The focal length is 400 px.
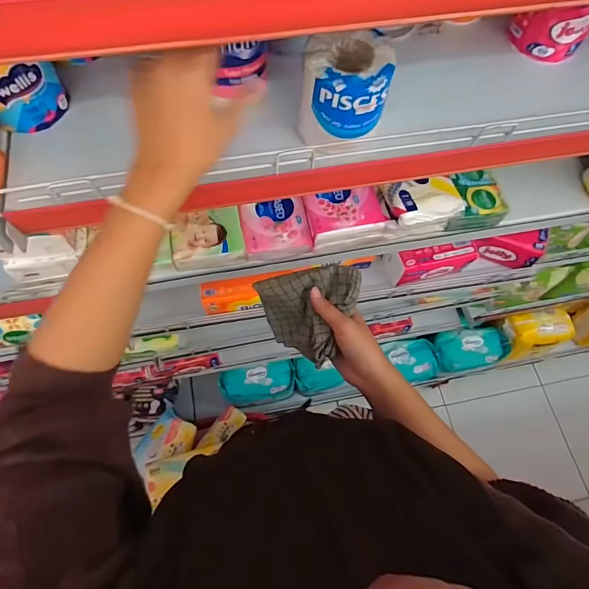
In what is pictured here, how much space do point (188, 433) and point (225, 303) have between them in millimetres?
523

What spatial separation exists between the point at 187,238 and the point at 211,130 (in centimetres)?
27.5

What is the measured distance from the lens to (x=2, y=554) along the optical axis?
0.245m

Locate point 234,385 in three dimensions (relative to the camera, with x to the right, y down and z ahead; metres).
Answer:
(-0.186, 0.282, 1.261)

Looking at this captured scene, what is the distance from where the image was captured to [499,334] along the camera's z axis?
51.54 inches

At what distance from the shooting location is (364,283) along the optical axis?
897mm

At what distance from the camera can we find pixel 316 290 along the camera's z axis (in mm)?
465

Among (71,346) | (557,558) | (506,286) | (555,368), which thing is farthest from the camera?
(555,368)

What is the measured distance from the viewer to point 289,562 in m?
0.271

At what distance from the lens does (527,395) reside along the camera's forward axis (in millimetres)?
1666

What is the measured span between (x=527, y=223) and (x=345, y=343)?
564 millimetres

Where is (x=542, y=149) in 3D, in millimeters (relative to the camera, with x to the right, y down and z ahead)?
(455, -267, 743)

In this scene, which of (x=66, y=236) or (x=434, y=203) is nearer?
(x=66, y=236)

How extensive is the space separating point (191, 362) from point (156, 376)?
3.97 inches

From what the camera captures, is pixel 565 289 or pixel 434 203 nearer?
pixel 434 203

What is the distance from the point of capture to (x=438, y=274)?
826 mm

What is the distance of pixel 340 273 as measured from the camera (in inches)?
18.20

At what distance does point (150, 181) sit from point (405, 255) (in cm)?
55.8

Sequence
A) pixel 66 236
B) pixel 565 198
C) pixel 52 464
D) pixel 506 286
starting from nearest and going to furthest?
pixel 52 464, pixel 66 236, pixel 565 198, pixel 506 286

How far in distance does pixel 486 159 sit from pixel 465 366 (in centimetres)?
69.9

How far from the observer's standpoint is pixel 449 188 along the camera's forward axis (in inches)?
24.21

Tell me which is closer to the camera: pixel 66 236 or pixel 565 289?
pixel 66 236

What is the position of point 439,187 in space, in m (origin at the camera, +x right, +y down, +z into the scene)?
(0.221, -0.163, 0.615)
